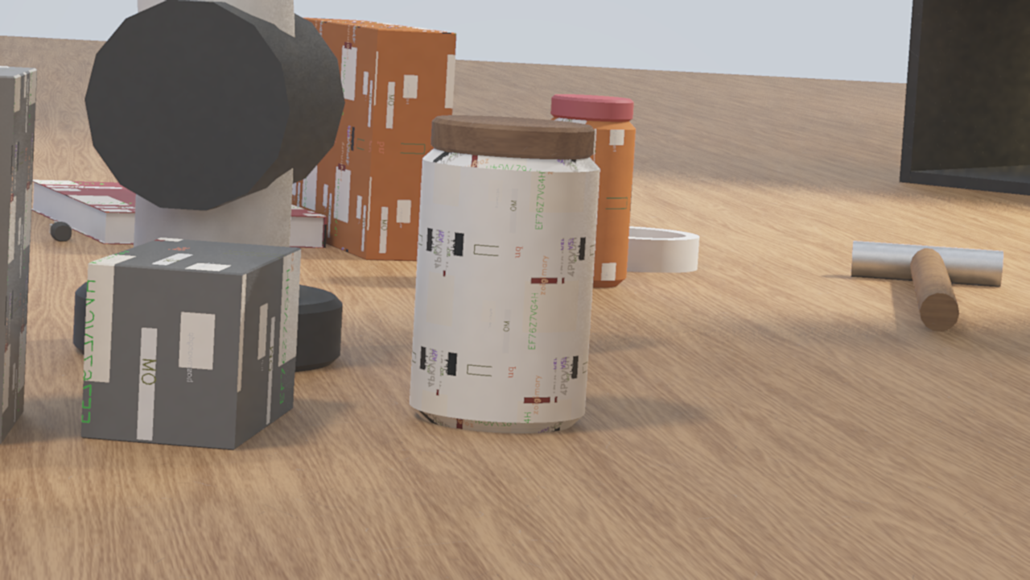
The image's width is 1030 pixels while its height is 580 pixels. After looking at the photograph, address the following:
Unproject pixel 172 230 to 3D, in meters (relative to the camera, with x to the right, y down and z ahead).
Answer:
(-0.177, -0.031, 1.498)

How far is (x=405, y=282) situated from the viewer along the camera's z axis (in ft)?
6.38

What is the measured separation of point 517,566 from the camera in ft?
3.45

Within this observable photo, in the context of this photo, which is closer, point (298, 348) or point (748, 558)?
point (748, 558)

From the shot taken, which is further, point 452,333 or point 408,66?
point 408,66

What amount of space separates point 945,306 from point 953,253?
0.31 meters

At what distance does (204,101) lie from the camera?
147.0 cm

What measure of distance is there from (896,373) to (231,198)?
404 mm

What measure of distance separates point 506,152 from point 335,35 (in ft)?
2.76

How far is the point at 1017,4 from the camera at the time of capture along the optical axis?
132.56 inches

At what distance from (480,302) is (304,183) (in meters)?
0.91

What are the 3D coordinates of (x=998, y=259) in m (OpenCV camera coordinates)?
(0.355, -0.022, 2.129)

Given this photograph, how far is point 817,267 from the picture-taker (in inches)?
87.02

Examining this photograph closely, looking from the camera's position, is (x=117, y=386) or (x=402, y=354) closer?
(x=117, y=386)

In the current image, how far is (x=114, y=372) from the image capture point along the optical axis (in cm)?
126.0

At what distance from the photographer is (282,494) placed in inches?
45.82

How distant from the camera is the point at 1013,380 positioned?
1.63 m
